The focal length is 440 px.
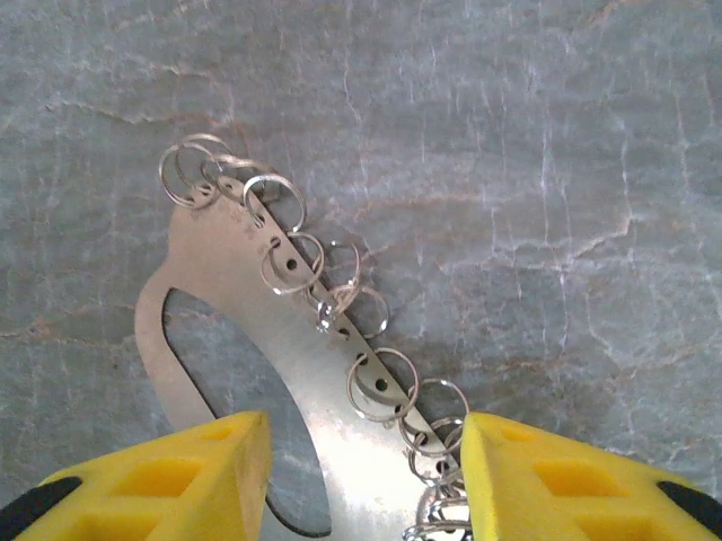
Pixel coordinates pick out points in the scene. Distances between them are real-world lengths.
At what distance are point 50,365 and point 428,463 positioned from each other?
0.165 m

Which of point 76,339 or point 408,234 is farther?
point 76,339

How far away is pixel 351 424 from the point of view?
0.143m

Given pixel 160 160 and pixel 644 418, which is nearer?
pixel 644 418

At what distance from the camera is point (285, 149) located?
0.519 ft

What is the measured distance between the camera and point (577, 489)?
72mm

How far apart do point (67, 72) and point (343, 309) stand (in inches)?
6.64

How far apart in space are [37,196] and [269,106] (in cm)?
12.0

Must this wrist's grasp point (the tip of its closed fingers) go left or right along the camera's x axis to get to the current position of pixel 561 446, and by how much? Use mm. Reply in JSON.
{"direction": "right", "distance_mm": 33}

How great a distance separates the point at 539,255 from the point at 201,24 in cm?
15.5

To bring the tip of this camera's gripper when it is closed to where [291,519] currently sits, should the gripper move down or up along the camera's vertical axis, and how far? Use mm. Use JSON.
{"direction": "down", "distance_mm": 51}

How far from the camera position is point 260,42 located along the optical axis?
16.4 cm

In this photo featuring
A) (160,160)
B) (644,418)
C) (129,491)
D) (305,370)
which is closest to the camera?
(129,491)

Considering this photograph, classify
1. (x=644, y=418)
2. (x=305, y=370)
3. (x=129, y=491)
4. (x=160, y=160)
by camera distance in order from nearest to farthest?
(x=129, y=491), (x=644, y=418), (x=305, y=370), (x=160, y=160)

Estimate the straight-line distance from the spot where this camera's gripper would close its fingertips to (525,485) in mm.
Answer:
38

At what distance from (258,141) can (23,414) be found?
15.9 centimetres

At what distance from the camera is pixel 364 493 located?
0.141 m

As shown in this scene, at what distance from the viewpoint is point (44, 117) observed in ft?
0.649

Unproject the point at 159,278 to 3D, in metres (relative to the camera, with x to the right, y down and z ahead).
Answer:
(-0.081, 0.005, 0.172)

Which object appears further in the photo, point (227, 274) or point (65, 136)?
point (65, 136)

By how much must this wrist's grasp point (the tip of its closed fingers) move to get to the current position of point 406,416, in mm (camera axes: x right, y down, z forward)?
(12, 11, 44)

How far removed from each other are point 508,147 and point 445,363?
69 mm

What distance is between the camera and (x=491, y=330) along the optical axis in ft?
0.436

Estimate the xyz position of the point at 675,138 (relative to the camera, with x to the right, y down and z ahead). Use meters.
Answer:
(0.086, -0.036, 0.121)

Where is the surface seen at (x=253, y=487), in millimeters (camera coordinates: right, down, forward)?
(-21, 42, 82)

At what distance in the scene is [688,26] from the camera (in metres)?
0.121

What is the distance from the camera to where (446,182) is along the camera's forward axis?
140mm
